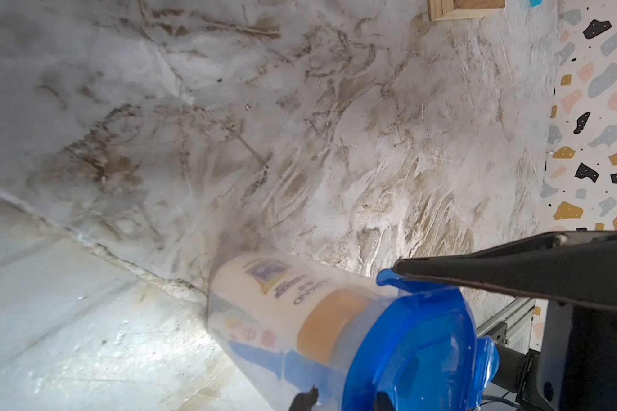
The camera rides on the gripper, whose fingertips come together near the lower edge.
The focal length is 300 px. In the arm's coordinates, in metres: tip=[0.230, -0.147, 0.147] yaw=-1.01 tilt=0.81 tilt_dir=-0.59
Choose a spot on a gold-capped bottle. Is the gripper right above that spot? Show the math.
Gold-capped bottle: at (292, 293)
Going straight down, the gripper lands at: (346, 408)
Gap right in the image ~ 0.016 m, after correcting for the viewing angle (in raw pixels, the point is left of the landing spot)
Gap up in the image ~ 0.018 m
Image right, in the arm's axes = (cos(yaw), sin(yaw)) = (cos(-1.01), sin(-1.01)) = (0.532, -0.847)
Image up, in the arm's axes = (-sin(yaw), cos(yaw)) = (0.847, 0.532)
Move = gap right * image right + gap up * image up = 0.016 * (0.532, -0.847) + 0.018 * (0.847, 0.532) = (0.024, -0.004) m
Target = tip + move = (0.230, -0.147) + (0.024, -0.004) = (0.254, -0.151) m
Length of the move = sqrt(0.024**2 + (-0.004)**2) = 0.024 m
Lined up (within 0.02 m)? 0.024 >= 0.02, so no
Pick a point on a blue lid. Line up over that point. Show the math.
Blue lid: at (414, 367)
Going straight down, the gripper lands at: (346, 408)
Gap right in the image ~ 0.032 m
Gap up in the image ~ 0.001 m
Image right, in the arm's axes = (cos(yaw), sin(yaw)) = (cos(-1.01), sin(-1.01)) = (0.532, -0.847)
Image up, in the arm's axes = (-sin(yaw), cos(yaw)) = (0.847, 0.532)
Move = gap right * image right + gap up * image up = 0.032 * (0.532, -0.847) + 0.001 * (0.847, 0.532) = (0.018, -0.027) m
Target = tip + move = (0.230, -0.147) + (0.018, -0.027) = (0.248, -0.174) m
Length of the move = sqrt(0.018**2 + (-0.027)**2) = 0.032 m
Lined up before moving (within 0.02 m)? 0.032 >= 0.02, so no
